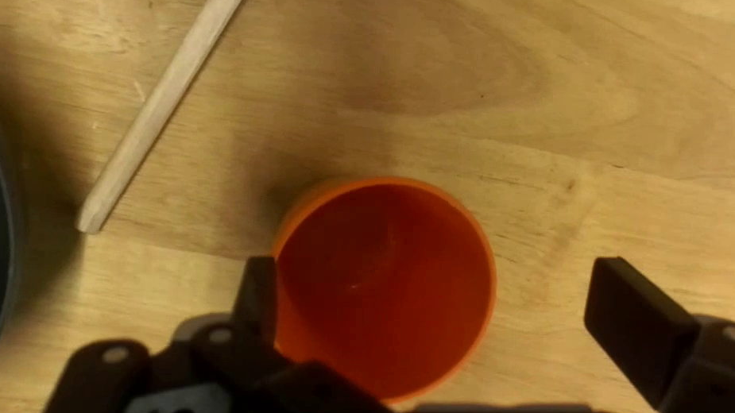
[INFO] far object the spot at [645, 322] vs the spot at [36, 117]: the spot at [36, 117]
[INFO] the spot at [280, 214] range from camera: 0.266 m
[INFO] the spot at [280, 214] ↔ the spot at [36, 117] distance: 0.112 m
[INFO] the spot at [10, 368] camera depth: 0.254 m
[INFO] 3D distance between the spot at [187, 261] and the spot at [645, 322]: 0.191 m
[INFO] the spot at [674, 213] distance from viewpoint: 0.307 m
[INFO] sensor-to-spot at [187, 261] distance: 0.262 m
[INFO] distance between the spot at [10, 368] and the spot at [674, 213]: 0.329 m
